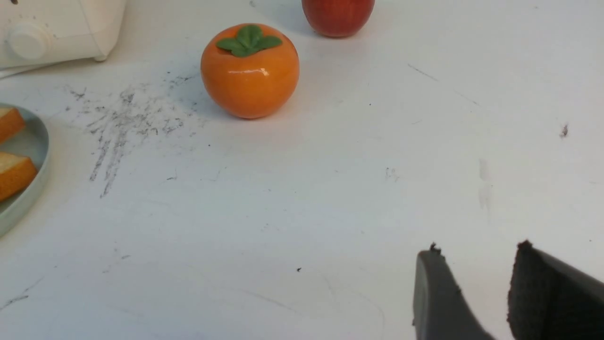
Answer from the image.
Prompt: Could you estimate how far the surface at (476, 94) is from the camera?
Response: 395 millimetres

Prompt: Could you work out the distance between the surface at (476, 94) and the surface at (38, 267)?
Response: 370 millimetres

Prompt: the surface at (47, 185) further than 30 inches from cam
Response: no

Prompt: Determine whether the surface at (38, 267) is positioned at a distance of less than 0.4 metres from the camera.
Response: yes

